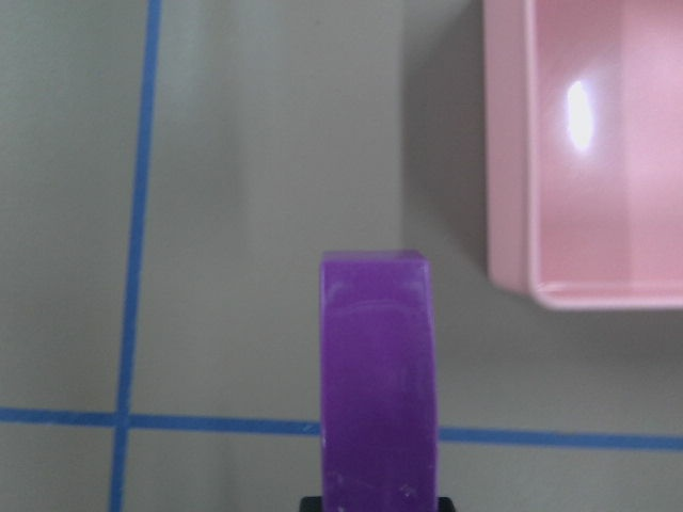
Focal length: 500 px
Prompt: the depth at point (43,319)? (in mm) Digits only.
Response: 351

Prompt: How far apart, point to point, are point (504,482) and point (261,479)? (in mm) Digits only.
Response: 169

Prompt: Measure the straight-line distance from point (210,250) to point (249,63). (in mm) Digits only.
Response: 140

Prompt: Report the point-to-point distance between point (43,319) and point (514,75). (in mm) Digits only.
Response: 357

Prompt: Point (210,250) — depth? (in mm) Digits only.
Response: 354

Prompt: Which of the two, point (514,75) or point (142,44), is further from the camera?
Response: point (142,44)

